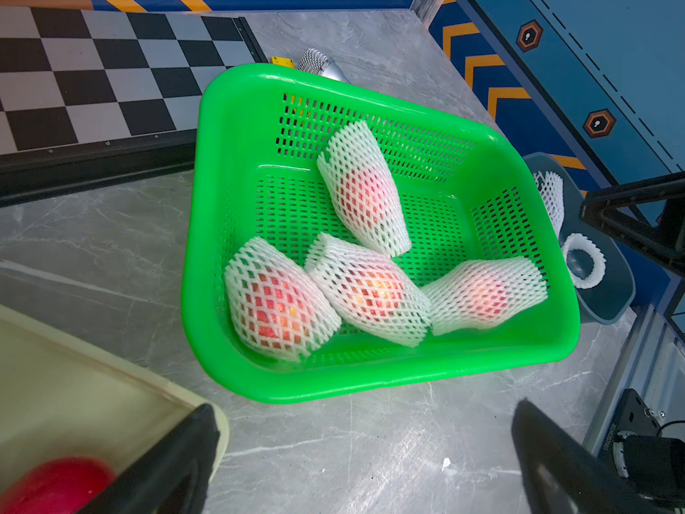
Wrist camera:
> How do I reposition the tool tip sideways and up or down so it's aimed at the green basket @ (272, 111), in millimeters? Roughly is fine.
left 92 mm, up 65 mm
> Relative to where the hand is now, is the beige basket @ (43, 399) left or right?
left
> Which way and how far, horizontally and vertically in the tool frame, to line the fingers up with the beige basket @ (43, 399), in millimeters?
left 218 mm, down 90 mm
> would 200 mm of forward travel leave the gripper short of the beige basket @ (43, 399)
no
